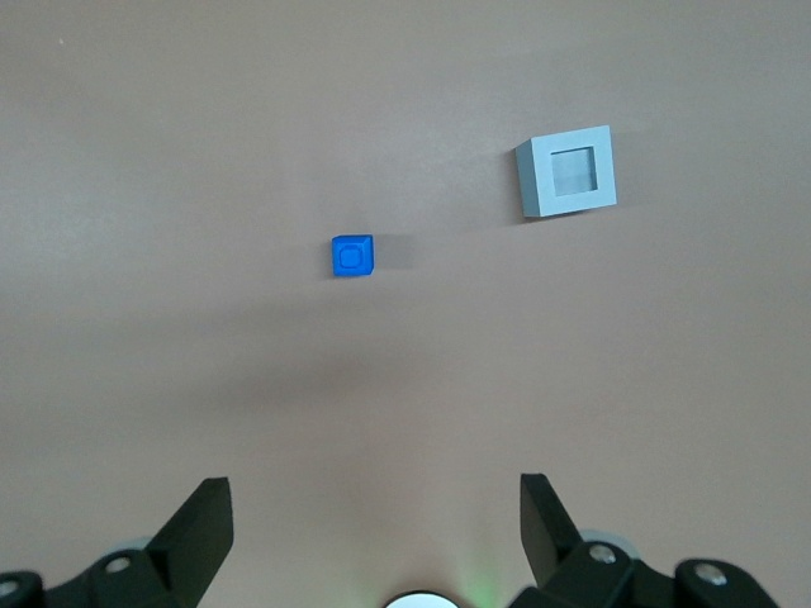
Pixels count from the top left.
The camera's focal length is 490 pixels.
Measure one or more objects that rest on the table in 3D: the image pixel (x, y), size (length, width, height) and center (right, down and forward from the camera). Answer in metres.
1. blue cube: [559, 174]; [0.099, 0.090, 0.079]; [0.191, -0.159, 0.598] m

